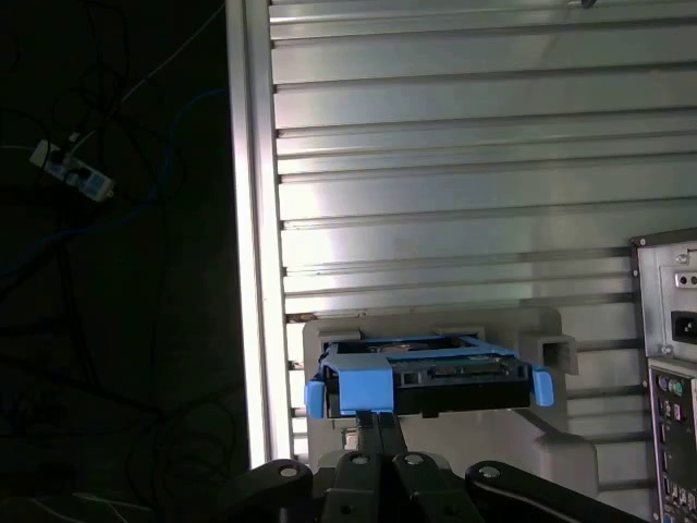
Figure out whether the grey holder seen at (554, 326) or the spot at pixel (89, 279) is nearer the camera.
the grey holder seen at (554, 326)
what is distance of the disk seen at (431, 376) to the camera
around 211 mm
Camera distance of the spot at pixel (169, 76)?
around 1212 mm
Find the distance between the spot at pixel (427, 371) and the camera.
around 212 mm
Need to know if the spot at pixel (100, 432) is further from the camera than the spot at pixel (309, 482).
yes
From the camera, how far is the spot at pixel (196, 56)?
around 1217 mm
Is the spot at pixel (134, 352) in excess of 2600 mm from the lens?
no
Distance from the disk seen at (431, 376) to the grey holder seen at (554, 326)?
around 201 mm
